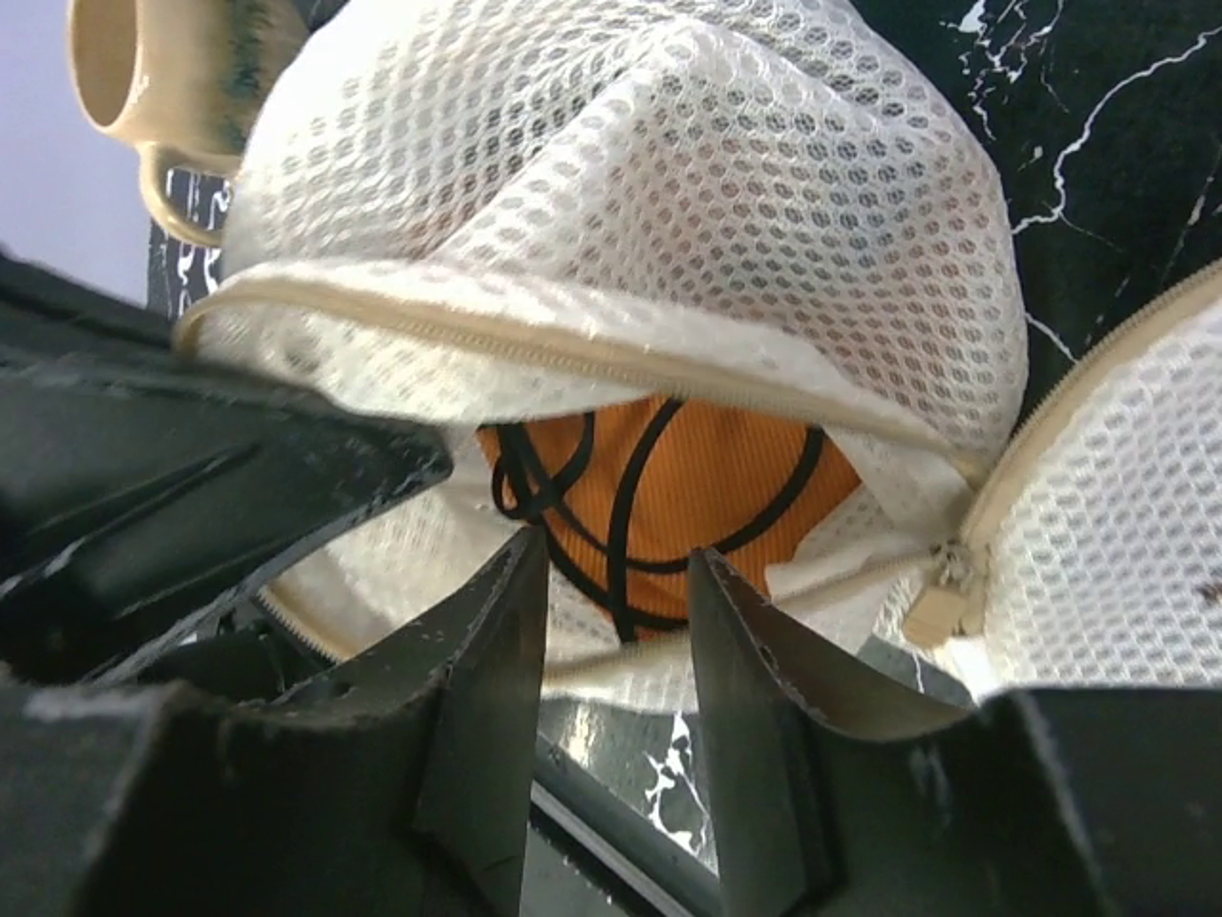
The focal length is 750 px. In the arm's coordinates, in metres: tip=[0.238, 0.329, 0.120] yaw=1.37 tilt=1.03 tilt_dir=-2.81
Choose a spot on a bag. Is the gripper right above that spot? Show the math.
Bag: at (516, 211)
Spot straight below the gripper: (807, 523)
Offset right in the image ~ 0.004 m
Offset up in the image ~ 0.063 m
Image right, in the arm's axes = (cos(yaw), sin(yaw)) = (cos(1.37), sin(1.37)) = (0.199, 0.980)
Image up, in the arm's axes = (-sin(yaw), cos(yaw)) = (-0.980, 0.199)
Move = offset right * image right + offset up * image up = 0.004 * (0.199, 0.980) + 0.063 * (-0.980, 0.199) = (-0.061, 0.016) m
Goal = tip + move = (0.238, 0.329) + (-0.061, 0.016) = (0.177, 0.345) m
Distance to move = sqrt((-0.061)**2 + 0.016**2) = 0.063 m
Lined up (within 0.02 m)? 0.063 >= 0.02, so no
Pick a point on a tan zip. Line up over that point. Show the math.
Tan zip: at (948, 610)
Spot straight below the gripper: (807, 523)
Offset right in the image ~ 0.043 m
Offset up in the image ~ -0.016 m
Image right, in the arm's axes = (cos(yaw), sin(yaw)) = (cos(1.37), sin(1.37)) = (0.199, 0.980)
Image up, in the arm's axes = (-sin(yaw), cos(yaw)) = (-0.980, 0.199)
Move = offset right * image right + offset up * image up = 0.043 * (0.199, 0.980) + (-0.016) * (-0.980, 0.199) = (0.024, 0.039) m
Goal = tip + move = (0.238, 0.329) + (0.024, 0.039) = (0.262, 0.368) m
Distance to move = sqrt(0.024**2 + 0.039**2) = 0.046 m
Already lined up (within 0.02 m)? 0.046 >= 0.02, so no
